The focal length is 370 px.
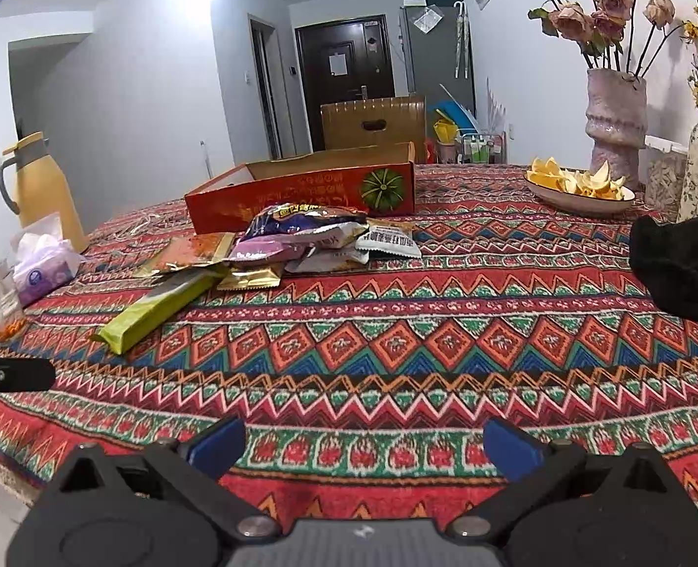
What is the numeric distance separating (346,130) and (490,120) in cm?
141.0

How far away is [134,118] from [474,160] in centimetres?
289.9

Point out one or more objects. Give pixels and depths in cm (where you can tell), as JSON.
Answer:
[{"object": "yellow jug", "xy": [45, 189]}, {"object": "long green packet", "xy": [158, 312], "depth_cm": 30.3}, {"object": "red cardboard box", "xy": [306, 194], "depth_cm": 47.1}, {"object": "patterned tablecloth", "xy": [414, 342], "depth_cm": 23.7}]

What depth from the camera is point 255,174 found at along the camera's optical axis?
696mm

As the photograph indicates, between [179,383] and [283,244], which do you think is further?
[283,244]

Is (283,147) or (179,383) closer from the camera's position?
(179,383)

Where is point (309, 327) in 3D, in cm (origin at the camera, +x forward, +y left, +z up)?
(27.1, 3.0, -3.2)

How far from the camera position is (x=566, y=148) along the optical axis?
106.6 centimetres

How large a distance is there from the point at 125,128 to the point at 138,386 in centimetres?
354.6

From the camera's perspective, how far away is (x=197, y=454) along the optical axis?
3.49 inches

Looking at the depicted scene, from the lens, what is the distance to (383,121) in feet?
4.24

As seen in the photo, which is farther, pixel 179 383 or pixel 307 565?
pixel 179 383

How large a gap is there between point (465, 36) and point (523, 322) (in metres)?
3.17

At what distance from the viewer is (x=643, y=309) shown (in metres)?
0.23

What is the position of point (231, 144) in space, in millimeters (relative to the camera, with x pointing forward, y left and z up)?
(2805, 975, 1184)

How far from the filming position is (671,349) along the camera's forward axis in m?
0.18

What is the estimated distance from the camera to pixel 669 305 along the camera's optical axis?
0.22m

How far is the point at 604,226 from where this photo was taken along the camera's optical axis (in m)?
0.38
